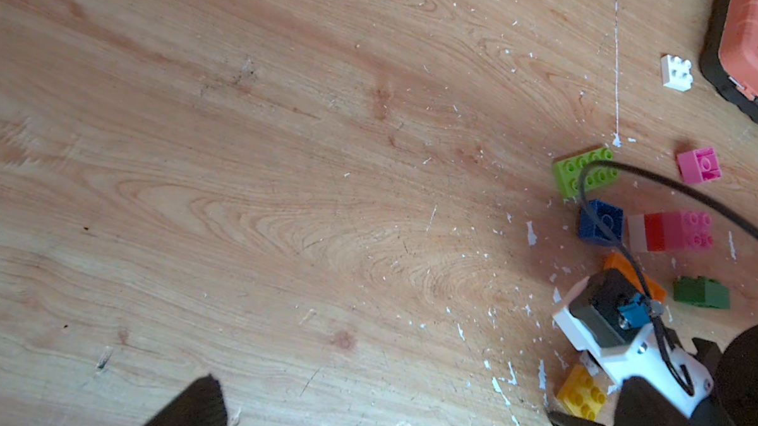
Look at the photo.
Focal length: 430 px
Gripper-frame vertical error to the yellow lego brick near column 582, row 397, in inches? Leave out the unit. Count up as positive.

-8.6

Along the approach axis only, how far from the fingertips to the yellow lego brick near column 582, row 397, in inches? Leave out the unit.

6.0

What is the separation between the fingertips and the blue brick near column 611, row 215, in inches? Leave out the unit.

13.0

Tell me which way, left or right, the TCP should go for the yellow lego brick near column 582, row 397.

right

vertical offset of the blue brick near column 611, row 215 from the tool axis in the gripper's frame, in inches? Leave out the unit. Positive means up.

-5.0

